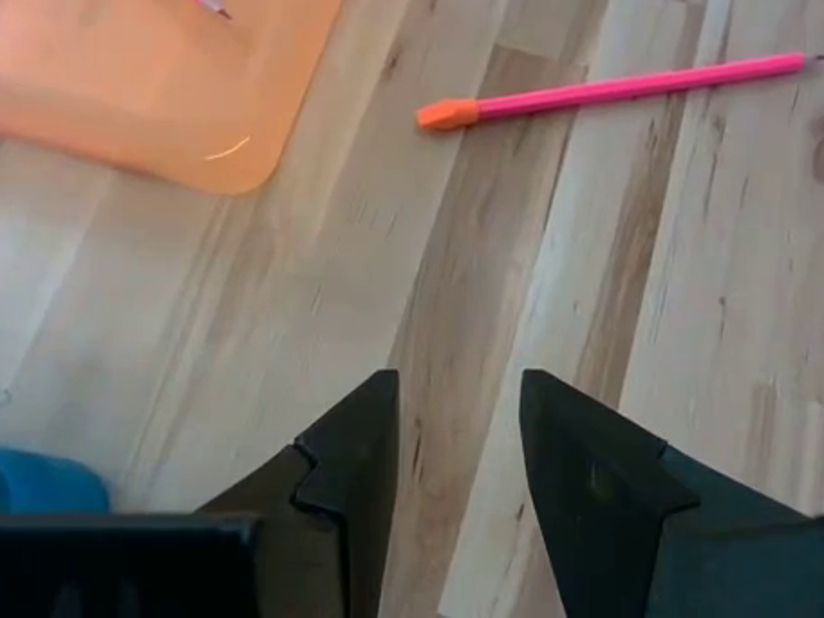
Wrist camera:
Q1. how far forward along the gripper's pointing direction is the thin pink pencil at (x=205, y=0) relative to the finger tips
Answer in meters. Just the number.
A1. 0.200

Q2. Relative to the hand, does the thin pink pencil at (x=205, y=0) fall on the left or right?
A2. left

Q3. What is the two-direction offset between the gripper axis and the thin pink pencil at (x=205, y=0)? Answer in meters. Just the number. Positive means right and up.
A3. (-0.108, 0.093)

